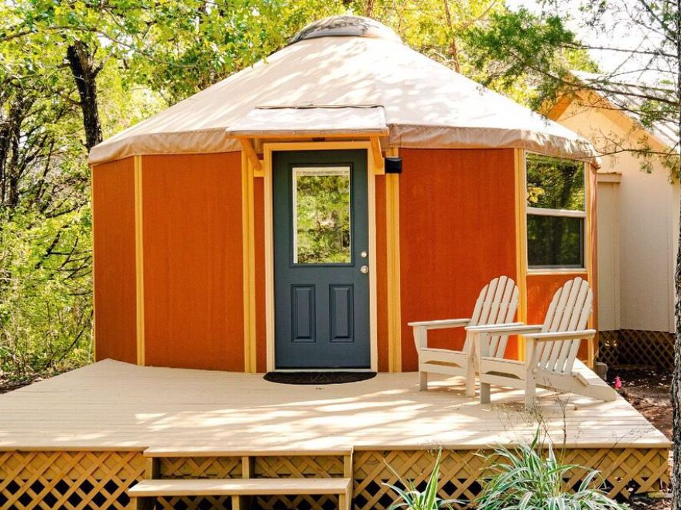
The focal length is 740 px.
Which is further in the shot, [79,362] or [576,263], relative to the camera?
[79,362]

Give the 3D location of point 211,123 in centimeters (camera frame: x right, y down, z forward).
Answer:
(-109, -112, 640)

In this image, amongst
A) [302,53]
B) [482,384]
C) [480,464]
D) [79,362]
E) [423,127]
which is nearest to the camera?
[480,464]

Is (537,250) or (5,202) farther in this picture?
(5,202)

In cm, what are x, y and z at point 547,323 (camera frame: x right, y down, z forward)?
(142, 47, 501)

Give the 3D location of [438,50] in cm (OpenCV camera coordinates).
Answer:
(203, -425, 1532)

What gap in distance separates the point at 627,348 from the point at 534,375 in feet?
16.6

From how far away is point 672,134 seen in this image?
8.62 meters

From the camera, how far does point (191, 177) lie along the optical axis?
645 centimetres

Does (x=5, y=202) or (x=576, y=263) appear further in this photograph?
(x=5, y=202)

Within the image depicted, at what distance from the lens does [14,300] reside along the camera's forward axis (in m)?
9.63

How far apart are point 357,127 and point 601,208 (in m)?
4.91

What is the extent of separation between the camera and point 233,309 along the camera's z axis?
6.27 metres

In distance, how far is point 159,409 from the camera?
4.79 metres

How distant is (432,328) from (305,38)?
390 centimetres

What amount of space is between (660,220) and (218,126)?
5.43 meters

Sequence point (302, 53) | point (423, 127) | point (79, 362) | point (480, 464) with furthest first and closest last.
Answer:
point (79, 362)
point (302, 53)
point (423, 127)
point (480, 464)

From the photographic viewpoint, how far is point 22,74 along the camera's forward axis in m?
11.4

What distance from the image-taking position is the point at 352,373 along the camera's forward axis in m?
6.04

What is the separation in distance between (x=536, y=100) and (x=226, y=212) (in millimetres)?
2710

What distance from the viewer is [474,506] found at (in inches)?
148

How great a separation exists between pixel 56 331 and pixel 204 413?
22.3ft

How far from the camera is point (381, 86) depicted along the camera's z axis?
259 inches
